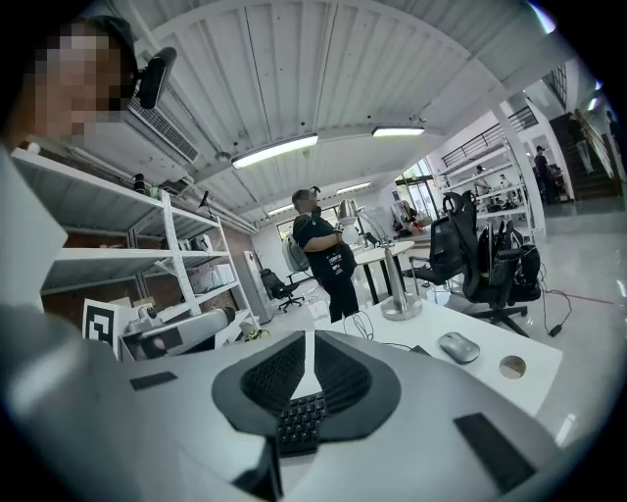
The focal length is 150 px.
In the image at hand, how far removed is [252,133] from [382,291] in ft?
10.177

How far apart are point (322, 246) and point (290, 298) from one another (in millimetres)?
2353

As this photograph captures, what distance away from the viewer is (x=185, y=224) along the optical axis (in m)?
1.299

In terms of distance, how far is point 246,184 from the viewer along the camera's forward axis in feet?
8.995

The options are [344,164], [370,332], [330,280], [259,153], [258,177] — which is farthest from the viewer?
[344,164]

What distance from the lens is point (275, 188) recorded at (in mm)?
3395

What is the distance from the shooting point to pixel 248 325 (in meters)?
1.842

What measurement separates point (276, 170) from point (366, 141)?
1.939 meters

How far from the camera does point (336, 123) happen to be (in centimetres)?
186.5

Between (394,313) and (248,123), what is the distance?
232.9 centimetres

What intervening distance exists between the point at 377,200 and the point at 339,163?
218.9cm

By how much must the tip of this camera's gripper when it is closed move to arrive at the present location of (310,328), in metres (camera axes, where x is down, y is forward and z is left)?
(1.021, 1.952, 0.014)

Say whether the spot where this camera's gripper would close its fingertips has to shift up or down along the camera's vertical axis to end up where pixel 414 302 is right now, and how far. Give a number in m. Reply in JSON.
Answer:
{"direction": "down", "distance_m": 0.108}

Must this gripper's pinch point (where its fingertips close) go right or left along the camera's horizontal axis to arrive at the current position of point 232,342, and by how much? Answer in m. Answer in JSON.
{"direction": "left", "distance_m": 1.181}

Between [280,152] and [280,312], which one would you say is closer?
[280,152]

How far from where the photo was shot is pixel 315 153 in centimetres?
252.1

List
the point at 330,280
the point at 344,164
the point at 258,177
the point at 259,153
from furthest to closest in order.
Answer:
the point at 344,164, the point at 258,177, the point at 259,153, the point at 330,280

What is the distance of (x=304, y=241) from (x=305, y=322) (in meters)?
1.671

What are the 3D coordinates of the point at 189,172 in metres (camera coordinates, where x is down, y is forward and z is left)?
(-1.274, 1.692, 1.848)

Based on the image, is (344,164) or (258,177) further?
(344,164)

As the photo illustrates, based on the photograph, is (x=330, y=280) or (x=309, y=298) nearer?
(x=330, y=280)

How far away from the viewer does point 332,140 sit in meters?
2.041

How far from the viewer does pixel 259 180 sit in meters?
2.804

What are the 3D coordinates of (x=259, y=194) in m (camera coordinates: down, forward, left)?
(-1.508, 3.378, 1.286)

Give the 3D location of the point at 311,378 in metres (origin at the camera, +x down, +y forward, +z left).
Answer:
(0.331, 0.333, 0.001)

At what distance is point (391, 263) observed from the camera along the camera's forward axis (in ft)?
1.510

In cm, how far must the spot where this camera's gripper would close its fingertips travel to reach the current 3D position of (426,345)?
38.7
